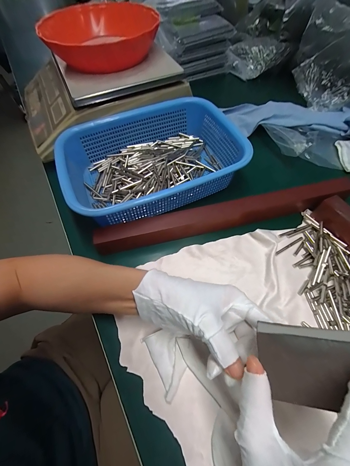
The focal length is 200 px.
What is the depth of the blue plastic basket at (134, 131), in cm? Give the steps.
Edges: (61, 191), (248, 139)
True size ~ 33.1 cm
Size in the image = sqrt((248 - 61)**2 + (191 - 139)**2) = 194 px
Distance = focal length * true size / size in the image = 200 * 33.1 / 194 = 34.1 cm
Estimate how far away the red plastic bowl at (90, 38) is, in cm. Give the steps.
Edges: (35, 28), (158, 28)
True size ~ 22.7 cm
Size in the image = 158 - 35 = 123 px
Distance = focal length * true size / size in the image = 200 * 22.7 / 123 = 36.9 cm
